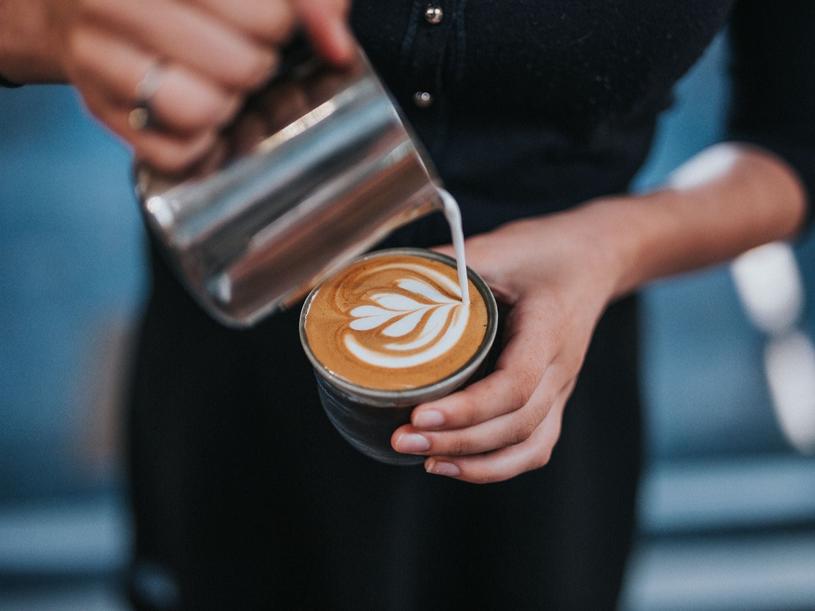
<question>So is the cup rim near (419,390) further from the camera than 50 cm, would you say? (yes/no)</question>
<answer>no</answer>
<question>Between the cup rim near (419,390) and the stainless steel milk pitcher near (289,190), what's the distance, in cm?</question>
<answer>10.1 cm</answer>
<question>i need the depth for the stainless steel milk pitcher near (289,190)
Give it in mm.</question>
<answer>344 mm</answer>
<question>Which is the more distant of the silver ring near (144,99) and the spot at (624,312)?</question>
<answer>the spot at (624,312)</answer>
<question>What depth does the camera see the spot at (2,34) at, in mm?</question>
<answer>369 mm</answer>
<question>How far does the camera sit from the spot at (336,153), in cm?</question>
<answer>34.5 cm</answer>
